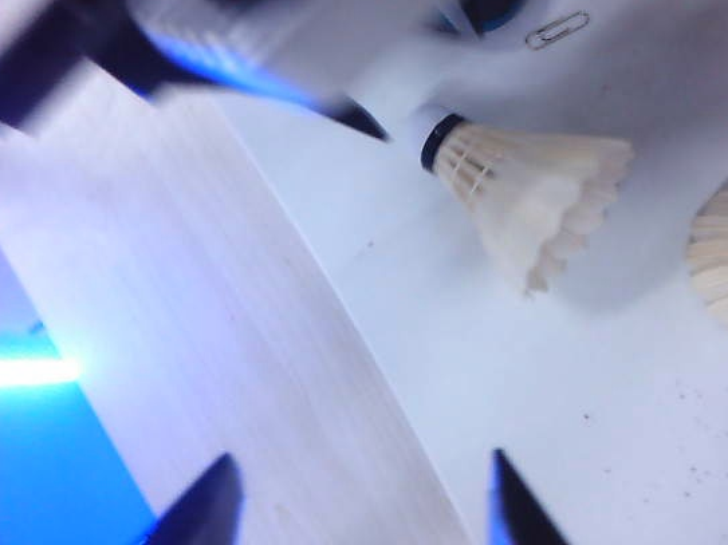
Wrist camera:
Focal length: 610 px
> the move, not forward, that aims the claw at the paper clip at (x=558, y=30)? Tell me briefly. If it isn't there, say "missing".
Jog 6.2 centimeters to the right and 1.4 centimeters up.
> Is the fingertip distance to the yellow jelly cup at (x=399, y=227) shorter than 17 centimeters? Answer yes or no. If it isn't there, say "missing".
missing
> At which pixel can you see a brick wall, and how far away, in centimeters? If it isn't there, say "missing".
missing
